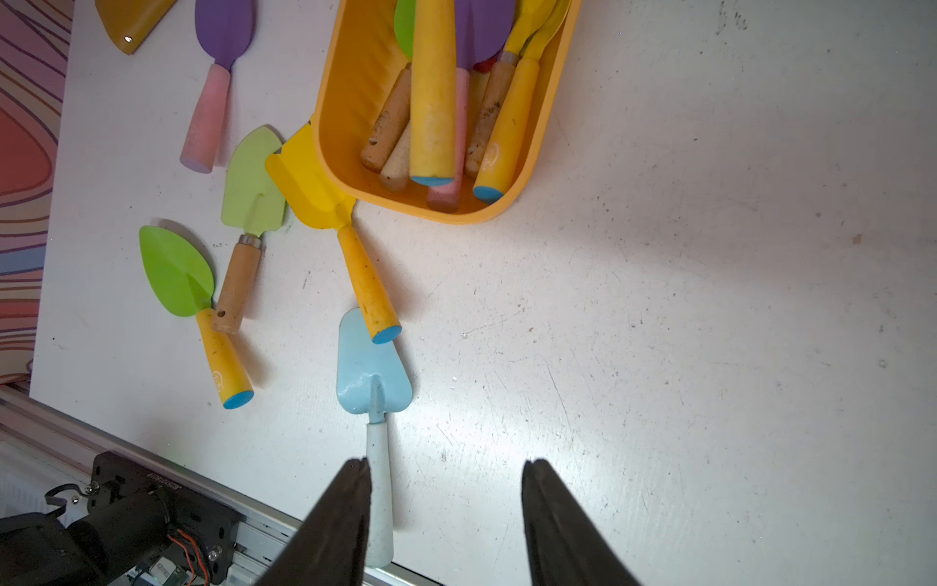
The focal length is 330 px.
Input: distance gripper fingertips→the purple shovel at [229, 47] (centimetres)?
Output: Roughly 44.2 cm.
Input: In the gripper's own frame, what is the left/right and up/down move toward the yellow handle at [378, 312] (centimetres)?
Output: Go 5.9 cm to the left and 3.9 cm down.
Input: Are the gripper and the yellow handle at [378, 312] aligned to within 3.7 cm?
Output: No
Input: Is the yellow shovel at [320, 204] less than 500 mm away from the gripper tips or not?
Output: Yes
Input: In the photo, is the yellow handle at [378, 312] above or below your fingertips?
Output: The yellow handle at [378, 312] appears above the fingertips in the photo.
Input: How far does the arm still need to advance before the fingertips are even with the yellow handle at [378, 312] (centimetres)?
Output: 16.0 cm from the fingertips.
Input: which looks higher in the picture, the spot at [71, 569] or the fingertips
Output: The fingertips are higher in the picture.
